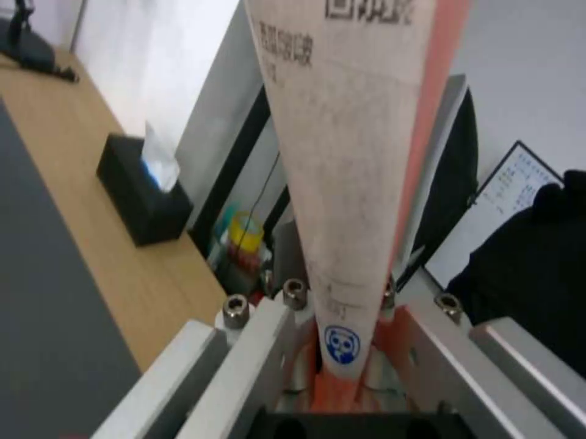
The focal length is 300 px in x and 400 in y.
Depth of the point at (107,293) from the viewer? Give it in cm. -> approximately 56 cm
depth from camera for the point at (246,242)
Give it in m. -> approximately 1.01 m
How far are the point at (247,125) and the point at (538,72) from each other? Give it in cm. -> approximately 208 cm
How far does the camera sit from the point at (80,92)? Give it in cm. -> approximately 87 cm
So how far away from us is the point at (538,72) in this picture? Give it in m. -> approximately 1.88 m
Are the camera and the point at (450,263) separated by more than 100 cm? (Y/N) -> Y
